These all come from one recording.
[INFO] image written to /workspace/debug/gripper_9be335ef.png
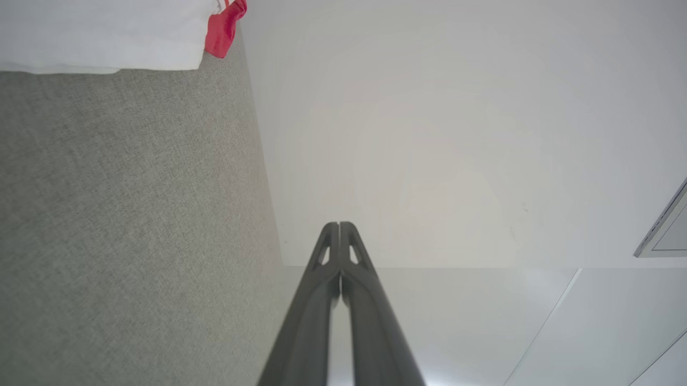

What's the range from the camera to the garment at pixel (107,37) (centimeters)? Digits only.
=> 12.7
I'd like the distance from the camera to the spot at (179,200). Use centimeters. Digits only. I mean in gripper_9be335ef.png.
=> 20.0
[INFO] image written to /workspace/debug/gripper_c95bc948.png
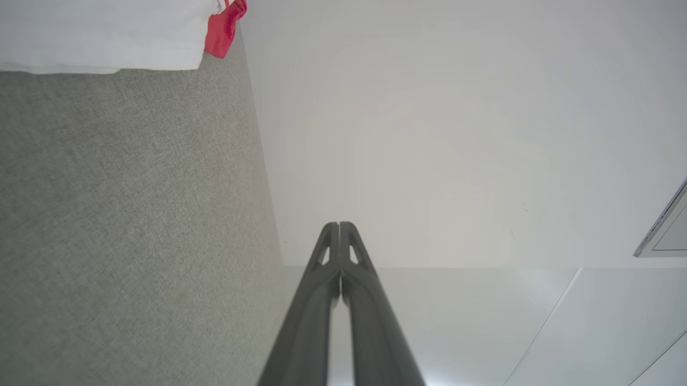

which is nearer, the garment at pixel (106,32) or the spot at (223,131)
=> garment at pixel (106,32)
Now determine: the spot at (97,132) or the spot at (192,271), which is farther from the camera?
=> spot at (192,271)
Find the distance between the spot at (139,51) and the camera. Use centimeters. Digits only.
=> 14.1
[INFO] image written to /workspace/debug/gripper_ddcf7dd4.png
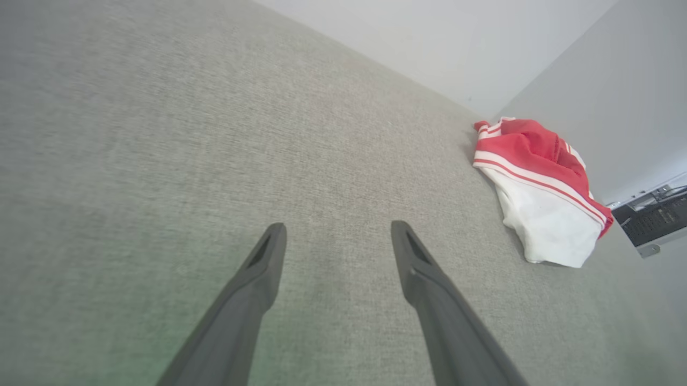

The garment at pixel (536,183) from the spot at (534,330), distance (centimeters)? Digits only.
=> 14.8
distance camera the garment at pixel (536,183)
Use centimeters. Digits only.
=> 27.3
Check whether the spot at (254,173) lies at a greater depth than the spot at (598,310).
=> no
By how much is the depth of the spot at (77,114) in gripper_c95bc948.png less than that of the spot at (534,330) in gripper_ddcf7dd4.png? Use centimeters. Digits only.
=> 6.9
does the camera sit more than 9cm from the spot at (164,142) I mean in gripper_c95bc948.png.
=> yes
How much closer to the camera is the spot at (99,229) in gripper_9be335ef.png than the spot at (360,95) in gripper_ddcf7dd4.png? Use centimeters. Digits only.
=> 11.9
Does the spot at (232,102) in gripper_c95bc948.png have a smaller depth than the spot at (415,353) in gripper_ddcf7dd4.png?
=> no
